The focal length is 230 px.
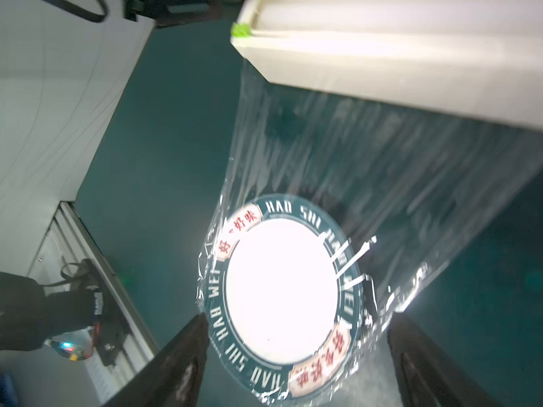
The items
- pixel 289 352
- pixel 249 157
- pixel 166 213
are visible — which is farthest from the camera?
pixel 166 213

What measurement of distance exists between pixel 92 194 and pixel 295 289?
1.719 feet

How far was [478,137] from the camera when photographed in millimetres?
197

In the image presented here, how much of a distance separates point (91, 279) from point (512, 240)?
63.2 cm

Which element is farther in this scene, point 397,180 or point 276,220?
point 276,220

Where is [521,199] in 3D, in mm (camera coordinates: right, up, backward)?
(211, 3, -176)

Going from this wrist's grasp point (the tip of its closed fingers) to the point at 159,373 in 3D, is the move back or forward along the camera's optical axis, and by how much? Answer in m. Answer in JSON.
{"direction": "back", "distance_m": 0.026}

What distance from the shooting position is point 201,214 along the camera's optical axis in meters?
0.360

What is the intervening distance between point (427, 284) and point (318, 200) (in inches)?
5.14

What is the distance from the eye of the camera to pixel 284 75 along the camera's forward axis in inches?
11.71

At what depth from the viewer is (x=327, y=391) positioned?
0.225 metres

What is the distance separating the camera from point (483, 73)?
153mm

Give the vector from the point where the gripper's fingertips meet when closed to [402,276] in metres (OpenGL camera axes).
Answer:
(0.114, -0.015, -0.117)

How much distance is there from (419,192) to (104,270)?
54.7 centimetres

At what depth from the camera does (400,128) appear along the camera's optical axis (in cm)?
23.3

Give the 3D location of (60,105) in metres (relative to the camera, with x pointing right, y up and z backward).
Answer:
(-0.432, 0.189, -0.504)

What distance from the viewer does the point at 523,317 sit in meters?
0.165

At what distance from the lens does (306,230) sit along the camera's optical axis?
251mm

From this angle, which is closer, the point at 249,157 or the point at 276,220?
the point at 276,220

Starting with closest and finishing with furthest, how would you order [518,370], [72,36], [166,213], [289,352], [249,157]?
[518,370] → [289,352] → [249,157] → [166,213] → [72,36]

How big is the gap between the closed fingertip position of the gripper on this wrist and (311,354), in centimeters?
17.0

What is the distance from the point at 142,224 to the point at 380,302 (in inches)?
15.93

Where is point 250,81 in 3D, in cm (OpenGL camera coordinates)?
(-3.1, 17.8, -35.7)

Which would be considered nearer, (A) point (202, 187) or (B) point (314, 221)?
(B) point (314, 221)

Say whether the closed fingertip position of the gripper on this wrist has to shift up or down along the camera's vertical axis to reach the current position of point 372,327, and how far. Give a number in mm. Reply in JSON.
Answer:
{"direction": "down", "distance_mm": 63}

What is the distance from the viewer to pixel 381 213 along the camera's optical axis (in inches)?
8.99

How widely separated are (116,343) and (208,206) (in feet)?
0.911
